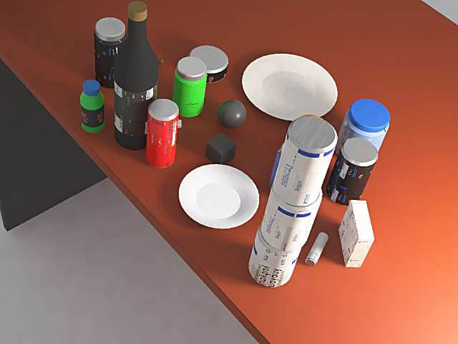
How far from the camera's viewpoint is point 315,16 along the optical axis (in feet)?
5.361

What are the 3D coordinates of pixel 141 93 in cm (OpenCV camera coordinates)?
(-15.1, -13.5, 119.2)

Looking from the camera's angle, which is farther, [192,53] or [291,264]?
[192,53]

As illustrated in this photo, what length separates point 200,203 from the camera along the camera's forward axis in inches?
48.74

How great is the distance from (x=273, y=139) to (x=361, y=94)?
9.82 inches

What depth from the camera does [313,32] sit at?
159.3 centimetres

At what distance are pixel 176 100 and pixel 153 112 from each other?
16.7 cm

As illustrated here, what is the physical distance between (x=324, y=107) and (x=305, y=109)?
3.9 cm

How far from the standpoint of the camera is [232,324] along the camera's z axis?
6.622ft

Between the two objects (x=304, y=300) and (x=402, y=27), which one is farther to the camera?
(x=402, y=27)

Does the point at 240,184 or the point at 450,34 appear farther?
the point at 450,34

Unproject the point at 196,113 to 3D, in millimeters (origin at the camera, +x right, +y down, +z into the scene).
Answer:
(-64, -115, 1367)

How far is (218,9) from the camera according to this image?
5.266 feet

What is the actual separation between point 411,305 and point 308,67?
57.5 cm

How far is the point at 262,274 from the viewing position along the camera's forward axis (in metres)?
1.124

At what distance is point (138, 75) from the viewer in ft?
3.807

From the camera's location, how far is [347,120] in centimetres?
129.1
